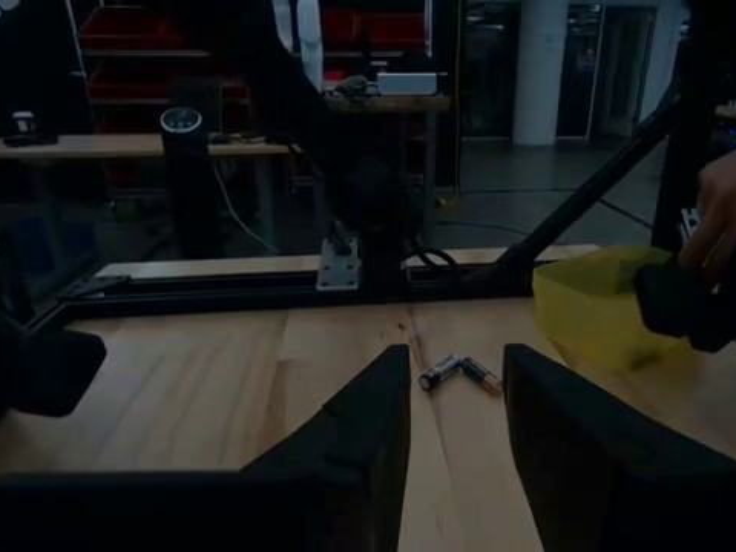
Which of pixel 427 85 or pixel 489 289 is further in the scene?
pixel 427 85

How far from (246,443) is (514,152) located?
527.7cm

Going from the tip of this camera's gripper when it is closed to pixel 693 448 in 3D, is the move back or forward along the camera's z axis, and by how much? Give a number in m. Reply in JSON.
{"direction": "back", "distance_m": 0.049}

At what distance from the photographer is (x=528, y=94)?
499.5cm

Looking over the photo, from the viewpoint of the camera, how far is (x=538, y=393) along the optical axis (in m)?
0.08

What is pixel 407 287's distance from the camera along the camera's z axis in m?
0.60

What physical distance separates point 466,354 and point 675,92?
0.37 m

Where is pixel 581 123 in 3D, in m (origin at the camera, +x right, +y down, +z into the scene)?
(2.297, -1.639, 5.139)

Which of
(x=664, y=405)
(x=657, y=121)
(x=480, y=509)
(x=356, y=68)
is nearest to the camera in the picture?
(x=480, y=509)

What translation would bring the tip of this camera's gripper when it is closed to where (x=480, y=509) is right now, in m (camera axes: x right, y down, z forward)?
(0.051, 0.128, 0.199)

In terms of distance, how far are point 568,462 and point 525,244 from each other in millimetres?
548

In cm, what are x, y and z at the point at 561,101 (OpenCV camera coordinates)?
(204.7, -183.5, 506.8)

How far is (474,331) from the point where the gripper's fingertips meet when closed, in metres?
0.43

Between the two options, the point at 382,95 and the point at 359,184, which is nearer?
the point at 359,184

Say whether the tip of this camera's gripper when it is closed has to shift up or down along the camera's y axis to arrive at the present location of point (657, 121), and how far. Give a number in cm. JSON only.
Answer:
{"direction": "up", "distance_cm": 19.4}

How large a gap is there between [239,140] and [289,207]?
0.77 meters

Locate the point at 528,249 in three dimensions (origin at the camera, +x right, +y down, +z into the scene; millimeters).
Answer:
(195, -32, 588)

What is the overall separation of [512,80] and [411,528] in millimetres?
5341

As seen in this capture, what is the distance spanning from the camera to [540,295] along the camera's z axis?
497 millimetres

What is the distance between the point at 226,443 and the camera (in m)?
0.38

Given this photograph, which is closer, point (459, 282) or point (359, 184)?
point (359, 184)

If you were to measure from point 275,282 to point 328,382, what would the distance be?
219 mm

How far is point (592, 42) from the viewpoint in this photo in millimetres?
4868

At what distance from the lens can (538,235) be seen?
1.910ft

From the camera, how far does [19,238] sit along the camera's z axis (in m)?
2.79

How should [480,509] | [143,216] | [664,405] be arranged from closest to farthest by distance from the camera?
[480,509]
[664,405]
[143,216]

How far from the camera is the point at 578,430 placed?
65mm
